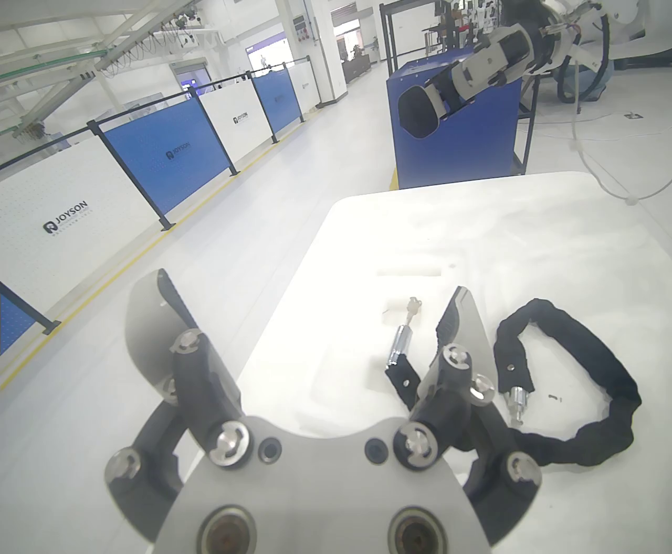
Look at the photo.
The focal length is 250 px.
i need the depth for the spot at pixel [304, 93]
478.5 cm
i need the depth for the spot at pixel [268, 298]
146.2 cm
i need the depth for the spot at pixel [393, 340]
31.4 cm
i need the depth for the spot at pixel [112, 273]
229.4 cm
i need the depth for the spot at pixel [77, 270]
199.3 cm
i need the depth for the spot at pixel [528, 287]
34.5 cm
